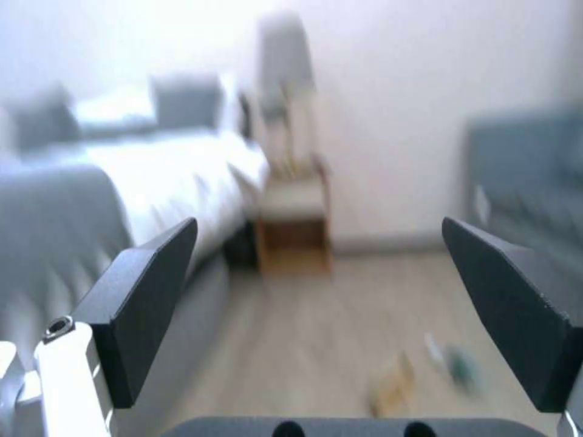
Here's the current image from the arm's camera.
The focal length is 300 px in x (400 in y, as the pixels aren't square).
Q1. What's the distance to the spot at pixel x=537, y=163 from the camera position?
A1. approx. 153.1 cm

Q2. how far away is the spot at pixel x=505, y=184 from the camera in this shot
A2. approx. 139.2 cm

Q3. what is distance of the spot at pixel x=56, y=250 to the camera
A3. approx. 48.4 cm

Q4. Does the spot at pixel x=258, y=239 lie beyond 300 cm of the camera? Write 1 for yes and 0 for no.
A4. 0

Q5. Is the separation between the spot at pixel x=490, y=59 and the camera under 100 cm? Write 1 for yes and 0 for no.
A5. 0

